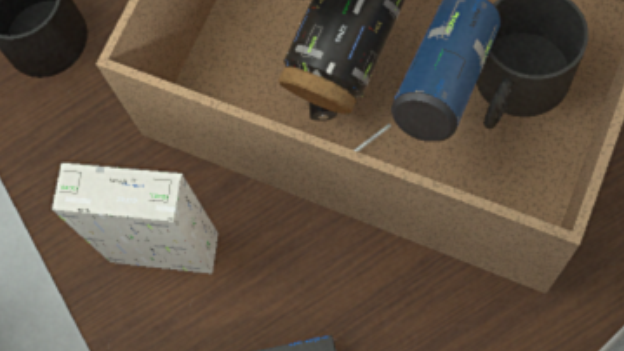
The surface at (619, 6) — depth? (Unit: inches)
Estimated at 38.6 in.
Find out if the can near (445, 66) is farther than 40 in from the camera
nope
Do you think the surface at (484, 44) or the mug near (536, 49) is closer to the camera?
The closer one is the surface at (484, 44).
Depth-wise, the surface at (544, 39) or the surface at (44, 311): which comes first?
The surface at (544, 39), by the look of it.
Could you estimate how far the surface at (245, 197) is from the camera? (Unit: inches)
Depth: 37.4 in.
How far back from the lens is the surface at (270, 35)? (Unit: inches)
Looks like 39.3 in.
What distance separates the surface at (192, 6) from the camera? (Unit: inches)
The camera is 37.6 in from the surface at (192, 6).
